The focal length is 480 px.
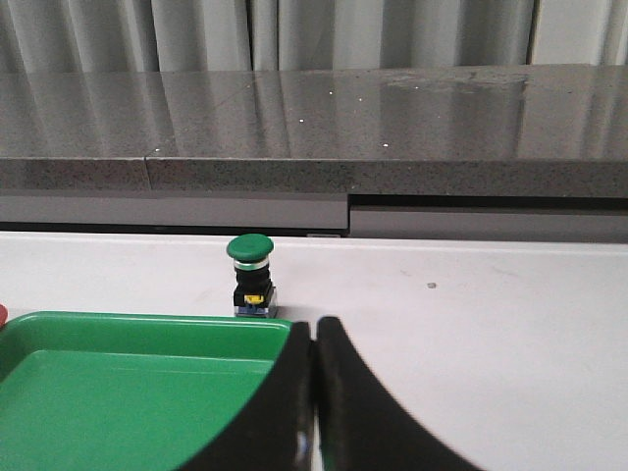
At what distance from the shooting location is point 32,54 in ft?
3.368

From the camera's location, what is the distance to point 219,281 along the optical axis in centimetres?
48.9

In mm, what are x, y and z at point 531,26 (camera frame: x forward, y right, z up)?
(1042, 471, 423)

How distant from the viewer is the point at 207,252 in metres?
0.542

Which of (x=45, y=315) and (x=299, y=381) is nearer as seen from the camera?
(x=299, y=381)

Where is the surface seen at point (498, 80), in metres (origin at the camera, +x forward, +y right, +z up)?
(0.874, 0.338, 0.257)

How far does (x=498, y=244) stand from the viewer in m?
0.532

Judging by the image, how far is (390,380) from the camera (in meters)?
0.358

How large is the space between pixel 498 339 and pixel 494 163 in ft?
0.604

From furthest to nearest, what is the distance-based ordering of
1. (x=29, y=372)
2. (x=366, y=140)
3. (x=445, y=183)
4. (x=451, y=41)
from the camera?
(x=451, y=41), (x=366, y=140), (x=445, y=183), (x=29, y=372)

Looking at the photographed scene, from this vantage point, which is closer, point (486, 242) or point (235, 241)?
point (235, 241)

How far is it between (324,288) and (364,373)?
38.4 centimetres

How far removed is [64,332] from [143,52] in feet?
2.645

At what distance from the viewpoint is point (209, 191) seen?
0.552 metres

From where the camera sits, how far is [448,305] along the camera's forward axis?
1.437 feet

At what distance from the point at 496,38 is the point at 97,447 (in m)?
1.068

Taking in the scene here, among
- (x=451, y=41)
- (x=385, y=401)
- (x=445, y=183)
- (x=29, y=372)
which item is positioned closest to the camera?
(x=385, y=401)

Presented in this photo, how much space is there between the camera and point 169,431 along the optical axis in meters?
0.320

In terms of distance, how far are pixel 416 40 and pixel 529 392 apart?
884mm

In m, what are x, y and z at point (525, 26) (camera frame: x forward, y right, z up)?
(1.038, 0.456, 0.419)

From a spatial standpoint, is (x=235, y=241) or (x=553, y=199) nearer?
(x=235, y=241)

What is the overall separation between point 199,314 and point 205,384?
0.091 metres

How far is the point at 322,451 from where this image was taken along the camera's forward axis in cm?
8.2
